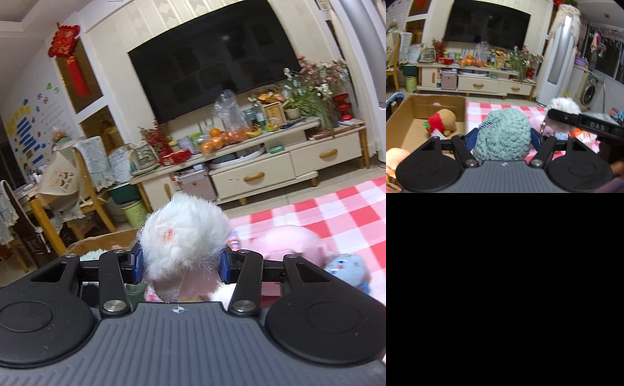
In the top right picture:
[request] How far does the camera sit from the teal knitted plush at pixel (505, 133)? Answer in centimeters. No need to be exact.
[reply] I'd say 12 cm.
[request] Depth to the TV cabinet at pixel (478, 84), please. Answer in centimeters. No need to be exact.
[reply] About 132 cm from the camera.
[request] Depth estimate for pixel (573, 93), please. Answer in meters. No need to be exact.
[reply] That's 1.74 m.
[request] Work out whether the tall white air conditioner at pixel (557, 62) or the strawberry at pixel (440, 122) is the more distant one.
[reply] The tall white air conditioner is deeper.
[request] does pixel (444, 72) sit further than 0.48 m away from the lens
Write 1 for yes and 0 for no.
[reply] 1
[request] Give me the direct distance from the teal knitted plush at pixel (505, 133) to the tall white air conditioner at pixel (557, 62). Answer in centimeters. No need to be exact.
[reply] approx 158 cm
